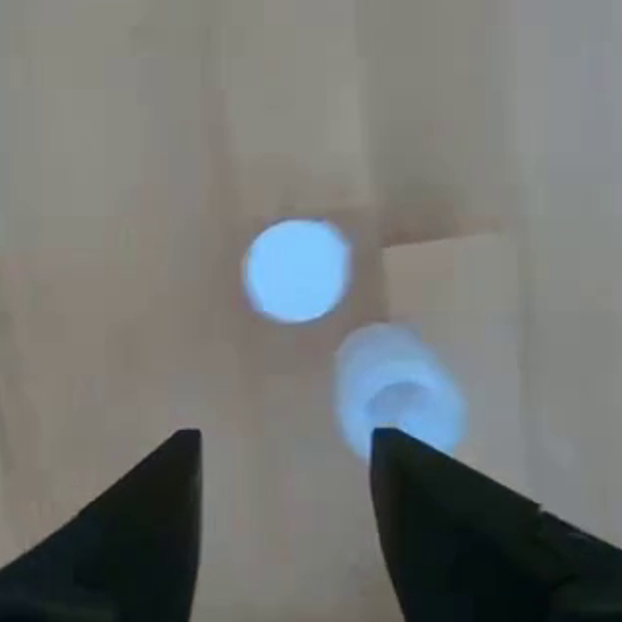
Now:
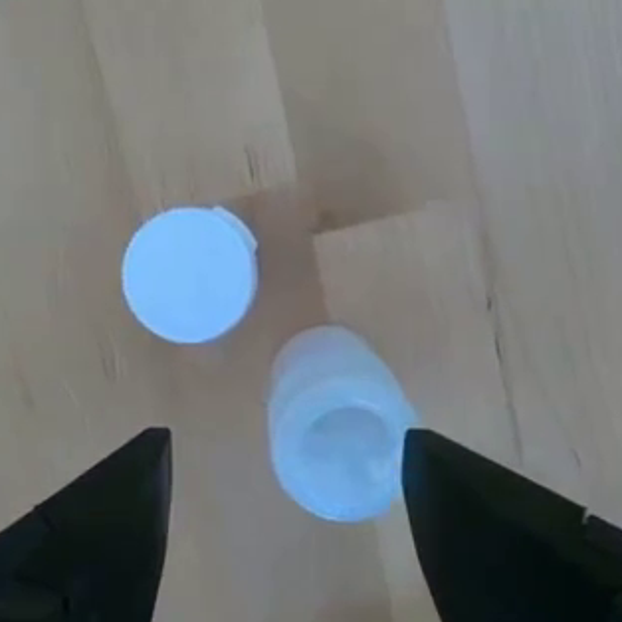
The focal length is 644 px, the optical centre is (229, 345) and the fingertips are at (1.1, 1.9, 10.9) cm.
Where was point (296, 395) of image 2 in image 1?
[360, 372]
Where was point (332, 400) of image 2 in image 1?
[393, 376]
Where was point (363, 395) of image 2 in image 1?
[418, 374]
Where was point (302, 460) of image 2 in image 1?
[366, 420]
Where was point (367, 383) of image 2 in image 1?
[421, 366]
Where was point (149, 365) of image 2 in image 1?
[242, 341]
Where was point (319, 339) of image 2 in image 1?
[378, 333]
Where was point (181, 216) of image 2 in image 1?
[296, 227]
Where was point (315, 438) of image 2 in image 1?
[377, 406]
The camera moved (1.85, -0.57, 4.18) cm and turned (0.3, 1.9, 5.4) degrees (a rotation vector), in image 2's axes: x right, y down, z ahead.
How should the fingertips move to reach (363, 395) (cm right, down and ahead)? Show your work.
In image 1: (418, 374)
Lens distortion: small
Corrected for the turn = (418, 374) rotated by (-0.3, -1.9, -5.4) degrees = (397, 360)
Shift in y = 360 - 395 = -35 px
Pixels from centre = 360 - 345 = 15 px
Depth = (focal length * move down - pixels from centre * move ahead) / shift = (644 * (-0.57) - 15 * 4.18) / (-35) = (-367.08 - 62.7) / (-35) = -429.78 / (-35) = 12.3 cm
Right of the camera = (x - centre x) * depth / focal length = (363 - 229) * 12.3 / 644 = 2.6 cm
Down from the camera = (y - centre y) * depth / focal length = (395 - 345) * 12.3 / 644 = 1.0 cm
Offset = (right, down, depth) - fingertips = (2.6, 1.0, 12.3) - (1.1, 1.9, 10.9) = (1.5, -0.9, 1.4) cm
Is that point where the fingertips would close? no
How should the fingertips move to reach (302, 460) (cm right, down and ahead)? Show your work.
In image 1: (366, 420)
Lens distortion: small
Corrected for the turn = (366, 420) rotated by (-0.3, -1.9, -5.4) degrees = (350, 411)
Shift in y = 411 - 460 = -49 px
Pixels from centre = 411 - 345 = 66 px
Depth = (focal length * move down - pixels from centre * move ahead) / shift = (644 * (-0.57) - 66 * 4.18) / (-49) = (-367.08 - 275.88) / (-49) = -642.96 / (-49) = 13.1 cm
Right of the camera = (x - centre x) * depth / focal length = (302 - 229) * 13.1 / 644 = 1.5 cm
Down from the camera = (y - centre y) * depth / focal length = (460 - 345) * 13.1 / 644 = 2.3 cm
Offset = (right, down, depth) - fingertips = (1.5, 2.3, 13.1) - (1.1, 1.9, 10.9) = (0.4, 0.4, 2.2) cm
Is that point where the fingertips would close? no
